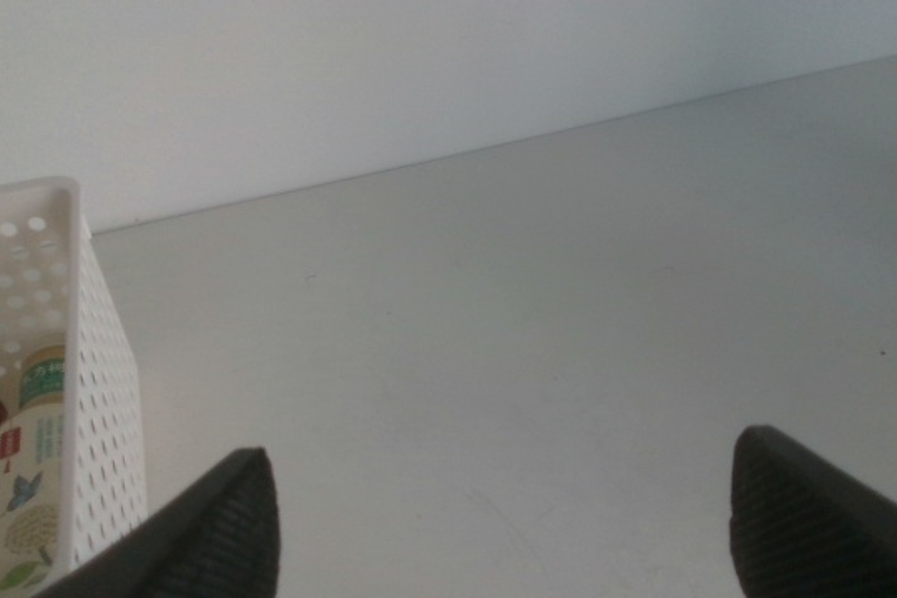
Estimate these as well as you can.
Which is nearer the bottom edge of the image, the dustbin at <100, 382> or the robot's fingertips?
the robot's fingertips
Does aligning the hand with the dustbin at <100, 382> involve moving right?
no
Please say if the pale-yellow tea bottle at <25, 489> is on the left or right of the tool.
left
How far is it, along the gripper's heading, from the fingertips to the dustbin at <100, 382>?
23.2 centimetres
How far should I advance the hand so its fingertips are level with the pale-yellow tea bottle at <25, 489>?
21.1 centimetres
